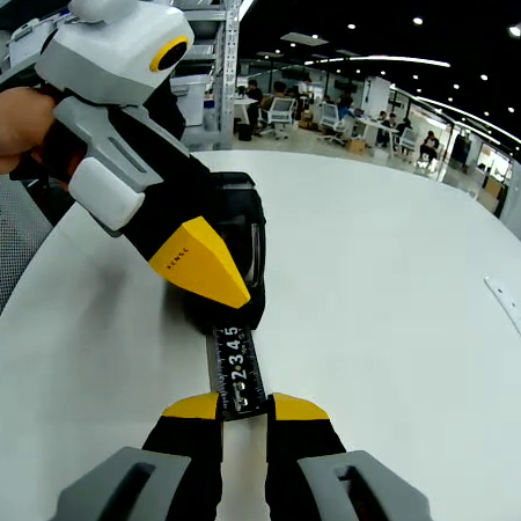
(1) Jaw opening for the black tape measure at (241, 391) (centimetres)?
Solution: 2.1 cm.
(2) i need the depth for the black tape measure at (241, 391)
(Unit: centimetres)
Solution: 10.9 cm.
